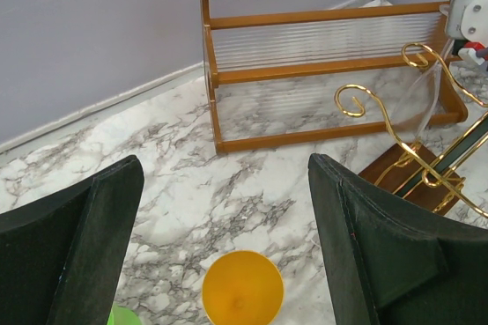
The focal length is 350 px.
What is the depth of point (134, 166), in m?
0.14
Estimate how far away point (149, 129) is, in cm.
65.1
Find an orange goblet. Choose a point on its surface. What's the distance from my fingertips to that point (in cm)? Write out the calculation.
Where the fingertips would meet: pixel (225, 162), depth ≈ 14.9 cm
Orange goblet: pixel (240, 289), depth ≈ 39.8 cm
Ahead = object depth - fingertip depth = 39.8 - 14.9 = 24.9 cm
Right of the fingertips ≈ 0.6 cm
Down from the fingertips ≈ 17.9 cm
Straight-line distance = sqrt(ahead^2 + right^2 + down^2) = sqrt(24.9^2 + 0.6^2 + 17.9^2) = 30.7 cm
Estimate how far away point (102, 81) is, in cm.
65.4
